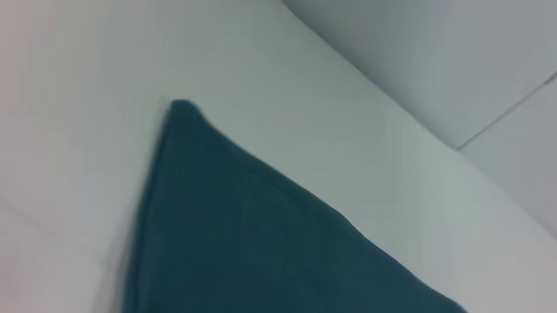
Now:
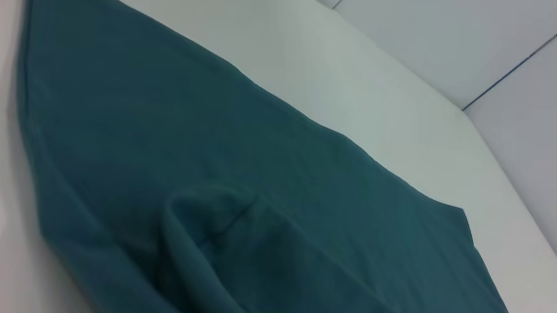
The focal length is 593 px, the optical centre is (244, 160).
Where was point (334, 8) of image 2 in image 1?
[458, 149]
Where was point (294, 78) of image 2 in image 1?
[407, 233]
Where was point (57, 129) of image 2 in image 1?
[160, 290]
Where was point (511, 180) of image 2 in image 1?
out of view
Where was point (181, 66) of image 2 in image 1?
[291, 220]
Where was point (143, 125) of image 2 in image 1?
[244, 286]
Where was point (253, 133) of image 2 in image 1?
[356, 297]
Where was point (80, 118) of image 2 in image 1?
[184, 278]
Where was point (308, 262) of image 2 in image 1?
out of view
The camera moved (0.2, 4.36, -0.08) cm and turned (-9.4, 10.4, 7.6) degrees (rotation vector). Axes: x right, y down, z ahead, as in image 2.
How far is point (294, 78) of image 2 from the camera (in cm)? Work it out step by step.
Match in image 1: (407, 233)
Lens distortion: small
Corrected for the turn = (407, 233) rotated by (9.4, -10.4, -7.6) degrees = (297, 120)
Shift in y = 120 - 78 = 42 px
Pixels from centre = 120 - 160 = -40 px
Depth = (focal length * move down - pixels from centre * move ahead) / shift = (593 * 4.36 - (-40) * (-0.08)) / 42 = (2585.48 - 3.2) / 42 = 2582.28 / 42 = 61.5 cm
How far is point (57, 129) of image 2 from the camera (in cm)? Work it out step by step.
Match in image 1: (160, 290)
Lens distortion: small
Corrected for the turn = (160, 290) rotated by (9.4, -10.4, -7.6) degrees = (62, 211)
Shift in y = 211 - 129 = 82 px
Pixels from centre = 211 - 160 = 51 px
Depth = (focal length * move down - pixels from centre * move ahead) / shift = (593 * 4.36 - 51 * (-0.08)) / 82 = (2585.48 - (-4.08)) / 82 = 2589.56 / 82 = 31.6 cm
